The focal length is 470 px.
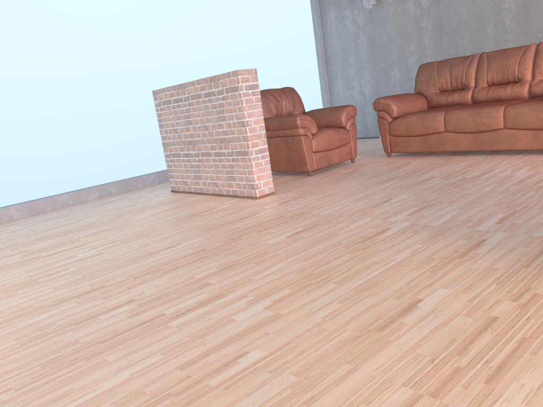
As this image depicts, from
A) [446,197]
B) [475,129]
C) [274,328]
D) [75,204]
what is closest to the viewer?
[274,328]

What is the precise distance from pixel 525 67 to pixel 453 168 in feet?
4.91

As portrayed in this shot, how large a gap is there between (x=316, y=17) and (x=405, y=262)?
20.6 ft

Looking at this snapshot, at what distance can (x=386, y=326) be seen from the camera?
61.1 inches

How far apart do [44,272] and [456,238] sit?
89.7 inches

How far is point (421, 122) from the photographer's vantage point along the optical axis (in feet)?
15.5

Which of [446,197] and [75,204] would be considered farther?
[75,204]

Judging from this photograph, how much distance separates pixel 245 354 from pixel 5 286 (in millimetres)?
1754

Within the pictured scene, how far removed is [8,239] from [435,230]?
129 inches

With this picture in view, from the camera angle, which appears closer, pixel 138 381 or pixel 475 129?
pixel 138 381

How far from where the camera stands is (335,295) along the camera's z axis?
1.85 m

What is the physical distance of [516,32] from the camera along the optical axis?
5.50 m

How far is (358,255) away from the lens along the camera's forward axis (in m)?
2.25

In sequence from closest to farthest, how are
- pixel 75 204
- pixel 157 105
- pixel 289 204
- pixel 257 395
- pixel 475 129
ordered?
pixel 257 395, pixel 289 204, pixel 475 129, pixel 157 105, pixel 75 204

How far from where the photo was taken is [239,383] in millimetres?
1350

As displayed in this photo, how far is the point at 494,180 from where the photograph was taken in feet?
11.0

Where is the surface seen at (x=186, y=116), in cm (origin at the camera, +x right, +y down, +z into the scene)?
(-79, -81, 441)

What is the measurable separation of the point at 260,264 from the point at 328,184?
6.32 feet

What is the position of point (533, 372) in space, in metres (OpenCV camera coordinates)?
(0.68, 0.43, 1.21)

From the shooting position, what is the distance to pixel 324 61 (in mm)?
7634

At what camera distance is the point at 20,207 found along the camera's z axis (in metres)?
4.76

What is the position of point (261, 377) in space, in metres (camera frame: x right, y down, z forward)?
(-0.03, 0.51, 1.37)

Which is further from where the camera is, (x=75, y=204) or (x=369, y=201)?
(x=75, y=204)
